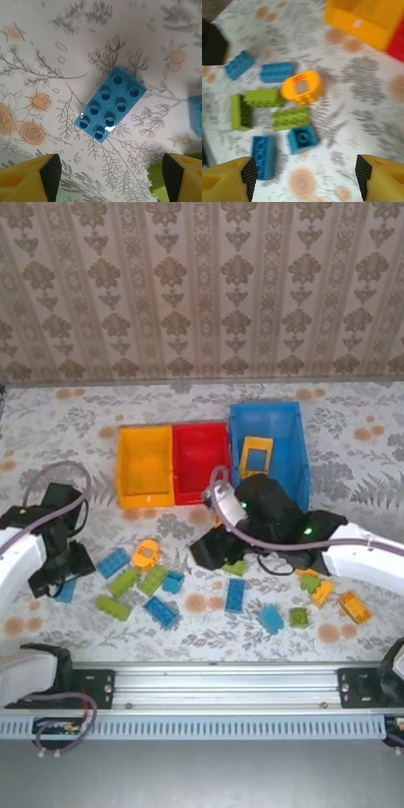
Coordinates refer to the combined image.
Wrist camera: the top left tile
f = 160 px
The distance separating the blue brick at <110, 103> from the fingertips is 0.053 m.
